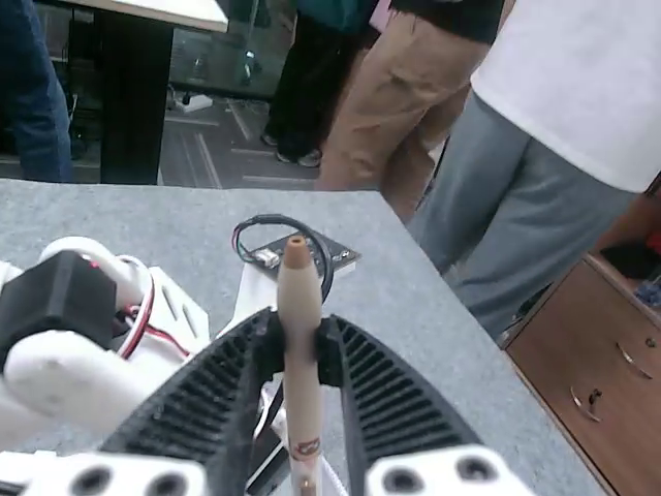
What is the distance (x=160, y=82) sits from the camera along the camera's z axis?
1.20 meters

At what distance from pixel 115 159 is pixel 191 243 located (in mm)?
864

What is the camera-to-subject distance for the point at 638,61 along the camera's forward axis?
62.4 cm

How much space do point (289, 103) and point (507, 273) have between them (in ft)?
4.71

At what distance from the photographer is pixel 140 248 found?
1.853 ft

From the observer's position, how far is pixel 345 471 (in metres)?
0.43

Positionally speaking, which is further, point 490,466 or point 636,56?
point 636,56

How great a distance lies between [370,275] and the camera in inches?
25.79

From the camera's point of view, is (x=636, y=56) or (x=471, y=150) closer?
(x=636, y=56)

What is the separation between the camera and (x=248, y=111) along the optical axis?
2305 millimetres

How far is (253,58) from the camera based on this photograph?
2604 mm

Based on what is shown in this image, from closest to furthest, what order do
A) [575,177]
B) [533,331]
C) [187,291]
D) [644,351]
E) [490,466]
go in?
[490,466], [187,291], [575,177], [644,351], [533,331]

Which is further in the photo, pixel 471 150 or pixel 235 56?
pixel 235 56

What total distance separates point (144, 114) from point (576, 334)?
128.7 cm

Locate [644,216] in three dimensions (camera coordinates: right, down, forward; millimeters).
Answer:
(847, -69, 1243)

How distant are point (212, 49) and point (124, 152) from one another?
1471 mm

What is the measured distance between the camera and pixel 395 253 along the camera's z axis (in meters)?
0.71

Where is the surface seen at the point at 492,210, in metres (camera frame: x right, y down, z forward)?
(0.311, -0.060, 0.872)

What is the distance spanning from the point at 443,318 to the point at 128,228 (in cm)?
42.3

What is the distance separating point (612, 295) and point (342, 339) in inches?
49.89

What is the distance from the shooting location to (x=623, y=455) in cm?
115.9

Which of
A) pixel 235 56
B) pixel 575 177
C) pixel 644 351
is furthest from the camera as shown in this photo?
pixel 235 56

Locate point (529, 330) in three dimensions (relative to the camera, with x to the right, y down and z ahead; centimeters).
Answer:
(59.9, 25.6, 137.7)
